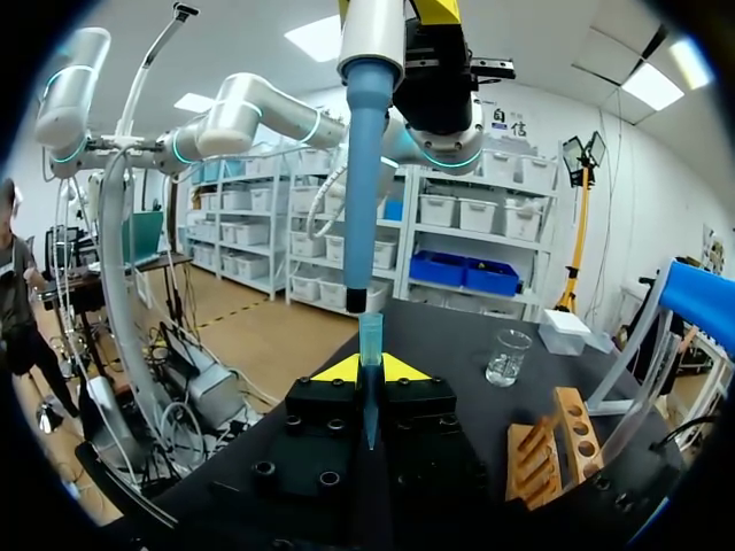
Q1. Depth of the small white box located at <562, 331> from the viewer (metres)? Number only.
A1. 0.402

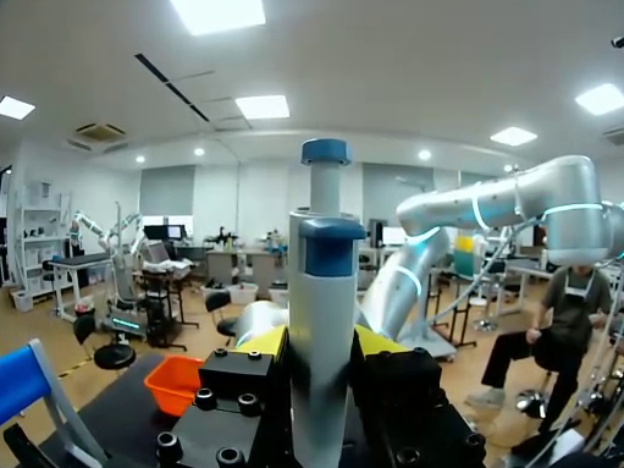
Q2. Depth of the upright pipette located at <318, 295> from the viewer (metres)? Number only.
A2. 0.089

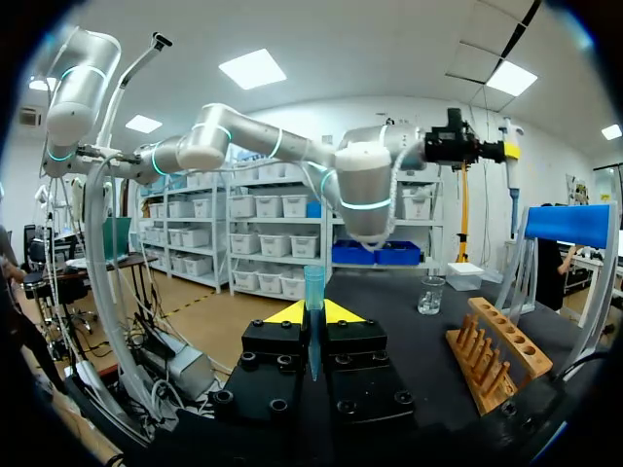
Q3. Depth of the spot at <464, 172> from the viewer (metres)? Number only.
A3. 1.511

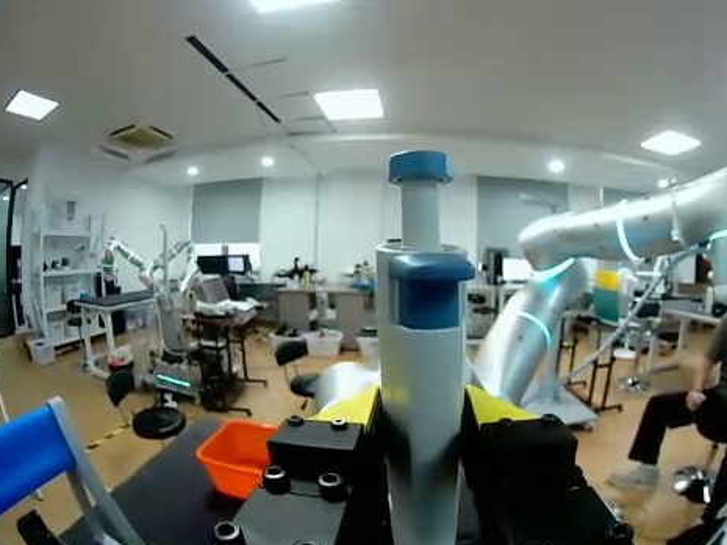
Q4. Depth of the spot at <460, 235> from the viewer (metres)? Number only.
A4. 5.175

